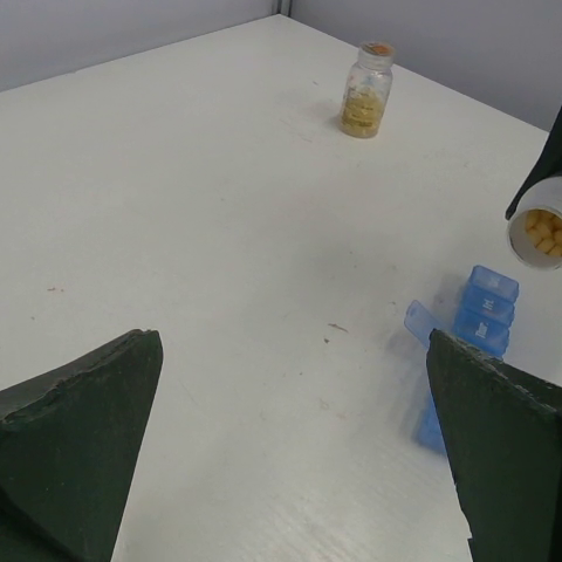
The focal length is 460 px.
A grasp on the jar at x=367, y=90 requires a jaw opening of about 4.9 centimetres.
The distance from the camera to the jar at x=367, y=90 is 51.1 centimetres.
